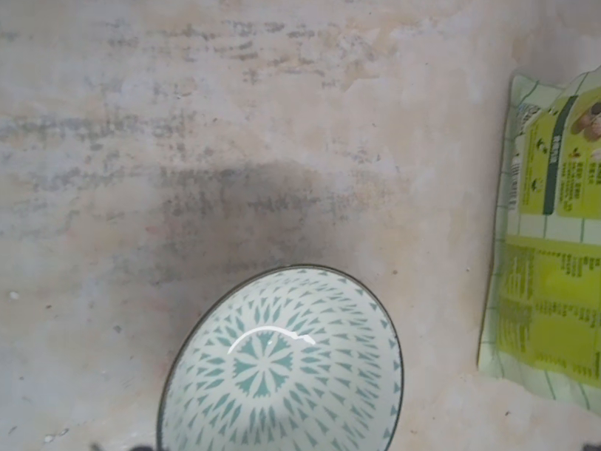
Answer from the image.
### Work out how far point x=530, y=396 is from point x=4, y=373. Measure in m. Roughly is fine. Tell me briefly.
Point x=530, y=396 and point x=4, y=373 are 0.33 metres apart.

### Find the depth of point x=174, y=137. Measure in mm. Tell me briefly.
Point x=174, y=137 appears at a camera distance of 256 millimetres.

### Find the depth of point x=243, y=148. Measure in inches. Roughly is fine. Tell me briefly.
Along the camera's viewing axis, point x=243, y=148 is 11 inches out.

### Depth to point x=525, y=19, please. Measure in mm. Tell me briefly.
The depth of point x=525, y=19 is 337 millimetres.

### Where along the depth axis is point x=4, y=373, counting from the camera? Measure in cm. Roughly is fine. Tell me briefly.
From the lens, point x=4, y=373 is about 24 centimetres away.

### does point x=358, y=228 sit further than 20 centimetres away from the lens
yes

